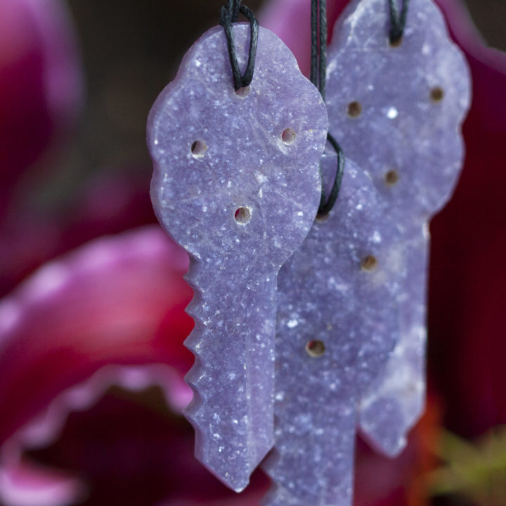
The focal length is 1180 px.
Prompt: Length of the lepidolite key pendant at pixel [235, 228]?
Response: The estimate for the length of the lepidolite key pendant at pixel [235, 228] is 5.5 cm.

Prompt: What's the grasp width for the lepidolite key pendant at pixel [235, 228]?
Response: The lepidolite key pendant at pixel [235, 228] is approximately 1.8 cm in width.

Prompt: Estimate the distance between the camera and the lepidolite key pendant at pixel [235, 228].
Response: The distance between the lens and the lepidolite key pendant at pixel [235, 228] is 14.0 cm.

